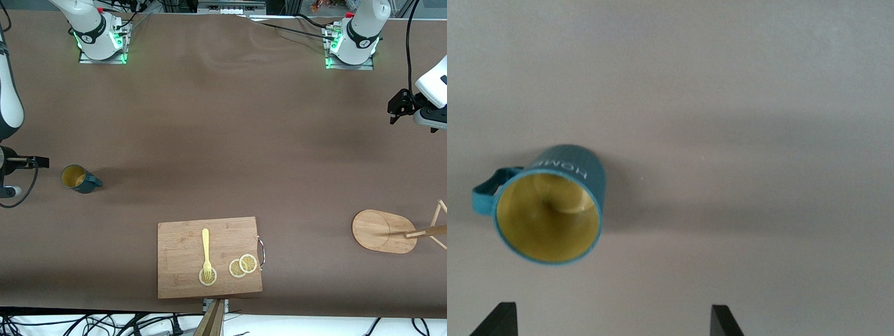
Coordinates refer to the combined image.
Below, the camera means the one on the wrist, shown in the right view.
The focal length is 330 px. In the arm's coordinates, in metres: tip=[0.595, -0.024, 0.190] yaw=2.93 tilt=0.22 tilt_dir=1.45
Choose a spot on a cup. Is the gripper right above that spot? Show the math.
Cup: pixel (552, 216)
Where the gripper would land: (622, 187)
Offset right in the picture ~ -0.072 m
Offset up in the picture ~ -0.027 m
Picture right, in the arm's axes = (cos(yaw), sin(yaw)) = (cos(2.93), sin(2.93)) = (-0.978, 0.210)
Picture up, in the arm's axes = (-sin(yaw), cos(yaw)) = (-0.210, -0.978)
Move = offset right * picture right + offset up * picture up = -0.072 * (-0.978, 0.210) + (-0.027) * (-0.210, -0.978) = (0.076, 0.011) m
Goal = tip + move = (0.595, -0.024) + (0.076, 0.011) = (0.671, -0.013) m
Distance to move = sqrt(0.076**2 + 0.011**2) = 0.077 m
Lined up (within 0.02 m)? 0.077 >= 0.02, so no
